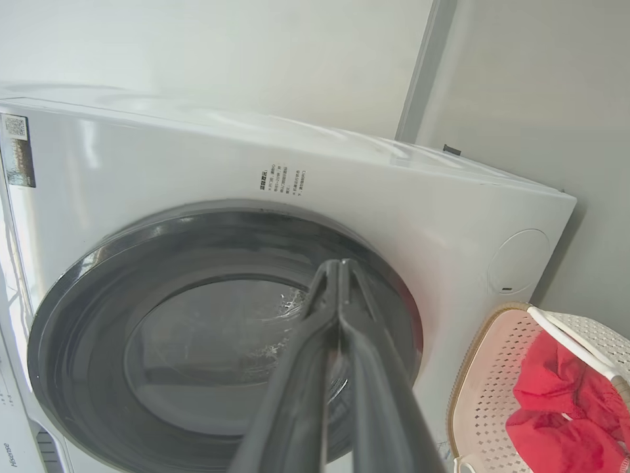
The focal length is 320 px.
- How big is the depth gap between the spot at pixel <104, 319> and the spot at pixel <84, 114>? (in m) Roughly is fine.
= 0.06
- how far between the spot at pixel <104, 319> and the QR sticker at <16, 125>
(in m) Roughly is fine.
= 0.21
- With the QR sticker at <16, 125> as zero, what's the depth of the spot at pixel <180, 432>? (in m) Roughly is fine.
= 0.18
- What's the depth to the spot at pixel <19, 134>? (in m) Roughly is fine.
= 0.33
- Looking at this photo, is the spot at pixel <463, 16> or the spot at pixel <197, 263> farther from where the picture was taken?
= spot at pixel <463, 16>
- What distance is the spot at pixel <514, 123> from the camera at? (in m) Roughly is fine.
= 0.62
